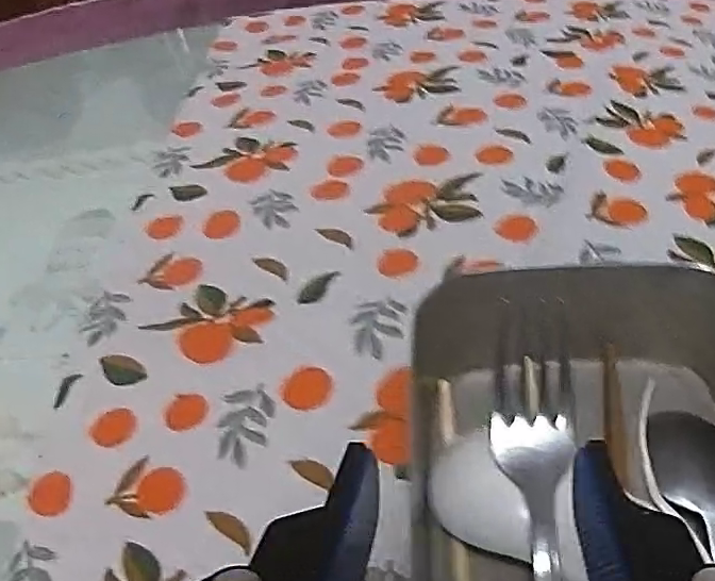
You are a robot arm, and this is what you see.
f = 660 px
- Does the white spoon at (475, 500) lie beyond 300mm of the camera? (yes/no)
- no
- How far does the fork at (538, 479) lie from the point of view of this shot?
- 190mm
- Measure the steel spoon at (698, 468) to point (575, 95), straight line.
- 288mm
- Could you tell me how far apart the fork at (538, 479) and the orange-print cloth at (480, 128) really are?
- 261mm
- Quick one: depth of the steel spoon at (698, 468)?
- 205mm
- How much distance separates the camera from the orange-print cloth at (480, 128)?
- 395mm
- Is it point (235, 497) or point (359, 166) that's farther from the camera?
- point (359, 166)
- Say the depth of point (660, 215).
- 316mm
